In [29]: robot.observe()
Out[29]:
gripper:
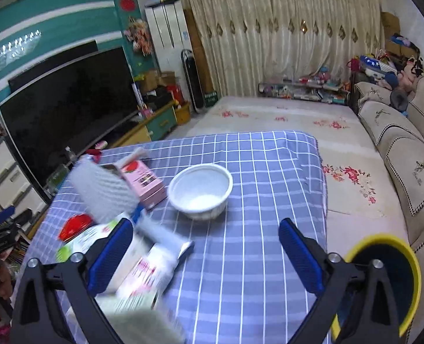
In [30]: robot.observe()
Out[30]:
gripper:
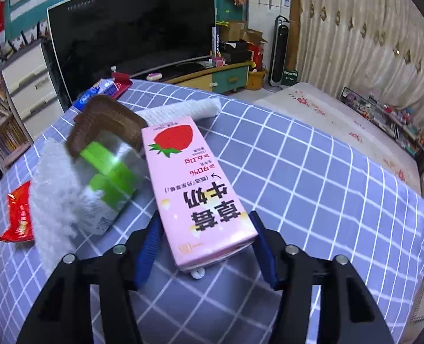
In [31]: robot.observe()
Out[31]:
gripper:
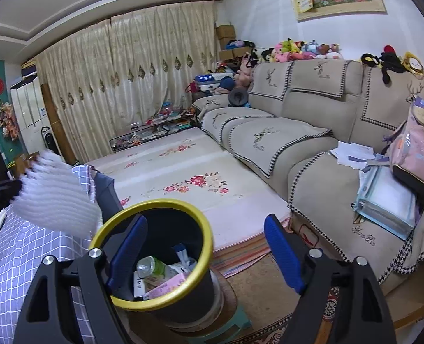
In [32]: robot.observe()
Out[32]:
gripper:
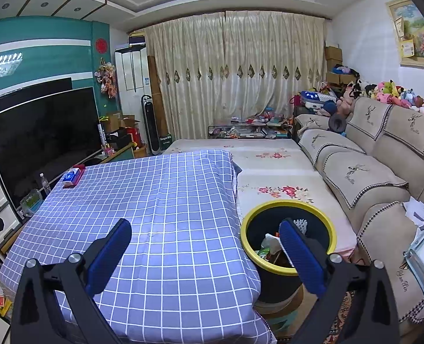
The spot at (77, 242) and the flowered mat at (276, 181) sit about 1435 mm from each other.
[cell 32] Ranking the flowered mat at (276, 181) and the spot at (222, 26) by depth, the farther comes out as the spot at (222, 26).
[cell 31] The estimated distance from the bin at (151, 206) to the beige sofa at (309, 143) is 879 mm.
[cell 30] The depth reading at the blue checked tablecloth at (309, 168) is 154 mm.
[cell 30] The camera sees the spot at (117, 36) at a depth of 907 mm.
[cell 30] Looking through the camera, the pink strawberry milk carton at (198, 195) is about 108 mm away.
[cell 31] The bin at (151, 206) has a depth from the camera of 352 mm.
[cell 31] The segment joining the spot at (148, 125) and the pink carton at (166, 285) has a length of 2407 mm.
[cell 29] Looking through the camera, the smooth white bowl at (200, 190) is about 276 mm away.
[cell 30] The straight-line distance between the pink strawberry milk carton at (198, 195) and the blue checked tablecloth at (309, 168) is 113 mm.
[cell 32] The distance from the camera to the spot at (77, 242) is 284 mm.
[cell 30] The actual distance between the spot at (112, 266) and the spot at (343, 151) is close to 219 mm.
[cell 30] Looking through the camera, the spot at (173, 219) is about 99 mm away.
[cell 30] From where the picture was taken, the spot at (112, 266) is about 60 mm away.
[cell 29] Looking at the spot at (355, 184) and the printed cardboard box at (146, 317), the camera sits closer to the printed cardboard box at (146, 317).
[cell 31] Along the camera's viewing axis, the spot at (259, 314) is 583 mm out.
